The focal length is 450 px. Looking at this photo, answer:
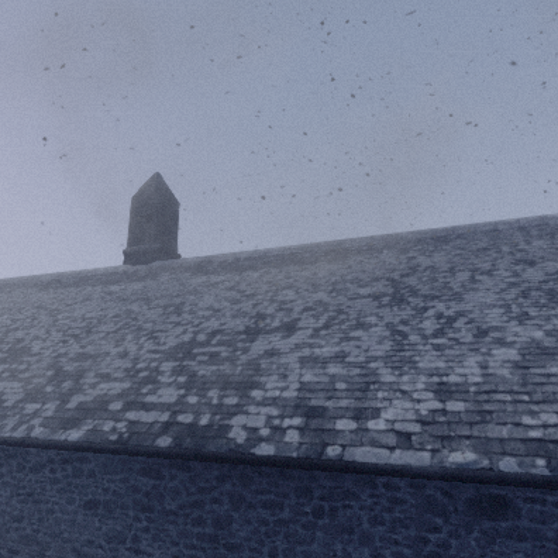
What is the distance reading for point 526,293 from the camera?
10.0 m

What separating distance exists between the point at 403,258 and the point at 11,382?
11.3m

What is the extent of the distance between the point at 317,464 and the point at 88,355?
771 cm

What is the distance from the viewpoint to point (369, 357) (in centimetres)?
915

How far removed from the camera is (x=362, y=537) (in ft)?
22.0

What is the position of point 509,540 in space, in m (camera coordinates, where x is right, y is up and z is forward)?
(3.13, -3.59, 6.14)

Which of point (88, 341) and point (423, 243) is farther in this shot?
point (423, 243)

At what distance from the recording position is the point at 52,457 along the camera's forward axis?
29.2ft

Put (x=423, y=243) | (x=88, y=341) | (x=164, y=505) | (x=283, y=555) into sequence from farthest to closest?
(x=423, y=243)
(x=88, y=341)
(x=164, y=505)
(x=283, y=555)

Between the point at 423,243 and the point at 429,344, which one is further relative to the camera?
the point at 423,243

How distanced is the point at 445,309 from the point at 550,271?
266cm

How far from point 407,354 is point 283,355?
2575 mm

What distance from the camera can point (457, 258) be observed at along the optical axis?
1239 cm

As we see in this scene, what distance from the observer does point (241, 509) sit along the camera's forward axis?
7385mm

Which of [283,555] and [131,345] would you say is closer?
[283,555]

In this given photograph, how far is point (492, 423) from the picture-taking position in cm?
706

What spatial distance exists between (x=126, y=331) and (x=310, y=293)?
215 inches

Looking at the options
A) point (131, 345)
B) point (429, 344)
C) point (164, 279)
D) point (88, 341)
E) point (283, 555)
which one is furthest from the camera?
point (164, 279)

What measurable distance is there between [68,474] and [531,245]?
12.2m

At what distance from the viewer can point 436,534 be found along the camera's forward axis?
6422mm

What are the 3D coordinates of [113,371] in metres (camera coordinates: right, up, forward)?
(-4.15, -2.33, 10.85)

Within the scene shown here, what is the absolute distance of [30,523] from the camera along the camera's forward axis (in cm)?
865

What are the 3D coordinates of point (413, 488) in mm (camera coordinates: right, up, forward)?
(1993, -3152, 6683)
